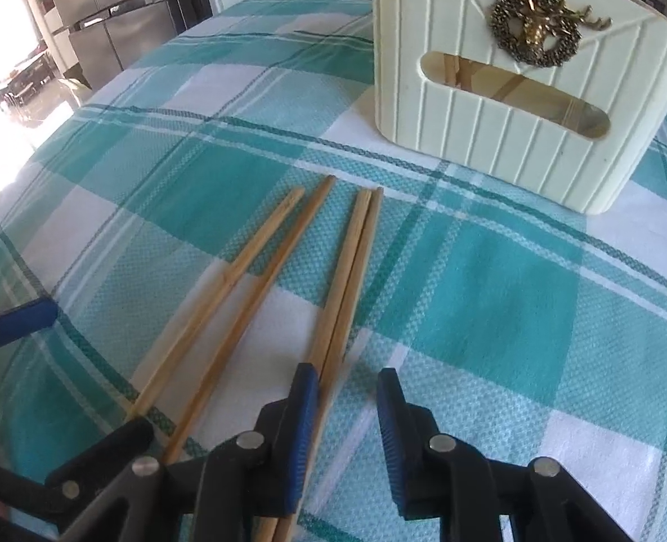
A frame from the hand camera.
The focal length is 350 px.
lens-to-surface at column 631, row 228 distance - 15.1 centimeters
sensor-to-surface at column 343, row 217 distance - 16.9 centimeters
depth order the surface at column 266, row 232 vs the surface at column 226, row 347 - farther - The surface at column 266, row 232
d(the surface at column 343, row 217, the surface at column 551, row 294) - 10.8 centimeters
